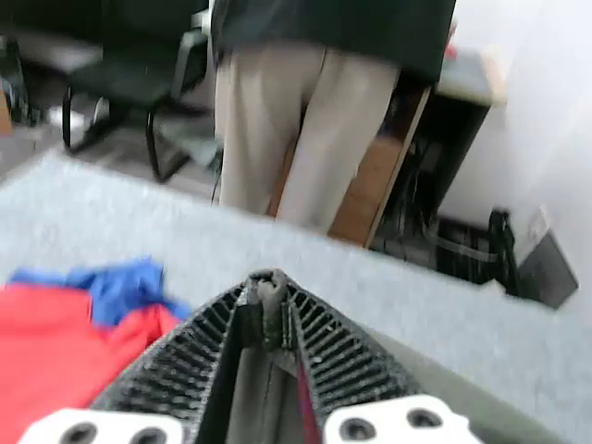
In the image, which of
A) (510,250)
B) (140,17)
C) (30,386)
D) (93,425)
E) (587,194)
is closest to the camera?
(93,425)

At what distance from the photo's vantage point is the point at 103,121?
6.723ft

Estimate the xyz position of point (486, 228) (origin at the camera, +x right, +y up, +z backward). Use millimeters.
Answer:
(731, -41, -1537)

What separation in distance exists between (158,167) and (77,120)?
585 mm

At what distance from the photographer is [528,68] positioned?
1.248m

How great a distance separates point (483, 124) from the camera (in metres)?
1.357

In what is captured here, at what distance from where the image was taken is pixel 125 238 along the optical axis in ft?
1.972

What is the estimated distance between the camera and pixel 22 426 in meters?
0.387

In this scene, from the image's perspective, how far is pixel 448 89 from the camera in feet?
3.900

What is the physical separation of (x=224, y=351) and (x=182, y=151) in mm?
1989

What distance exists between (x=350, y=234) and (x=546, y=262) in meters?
0.552

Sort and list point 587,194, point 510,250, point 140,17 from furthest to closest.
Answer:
1. point 140,17
2. point 510,250
3. point 587,194

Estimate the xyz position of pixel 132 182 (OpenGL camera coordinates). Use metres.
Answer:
(-0.255, 0.057, -0.707)

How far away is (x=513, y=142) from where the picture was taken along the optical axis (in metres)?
1.336

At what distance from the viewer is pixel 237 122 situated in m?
0.885

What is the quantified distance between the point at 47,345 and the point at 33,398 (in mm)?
61

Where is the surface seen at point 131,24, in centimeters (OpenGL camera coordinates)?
(-66.6, 83.5, -183.9)

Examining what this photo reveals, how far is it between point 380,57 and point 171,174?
1.303 m

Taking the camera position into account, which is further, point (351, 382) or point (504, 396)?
point (504, 396)

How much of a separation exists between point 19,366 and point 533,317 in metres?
0.601

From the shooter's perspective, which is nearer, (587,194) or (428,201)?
(587,194)

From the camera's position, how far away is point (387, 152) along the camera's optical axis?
1089 mm

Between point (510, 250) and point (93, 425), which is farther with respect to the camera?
point (510, 250)
